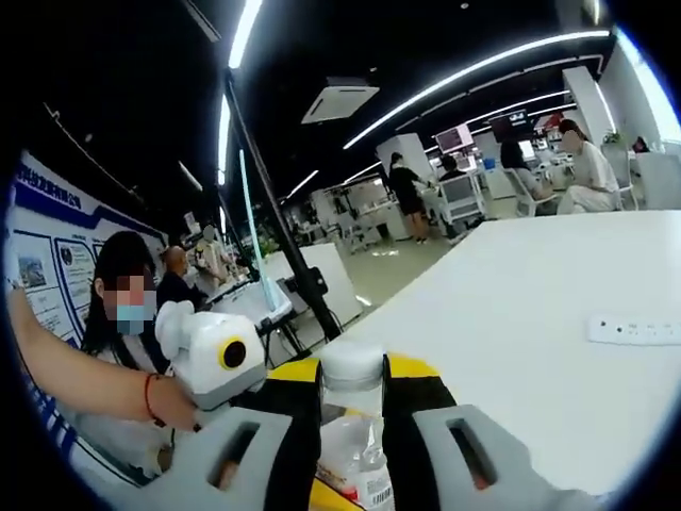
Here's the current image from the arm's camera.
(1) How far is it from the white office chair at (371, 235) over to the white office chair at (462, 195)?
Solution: ~264.9 cm
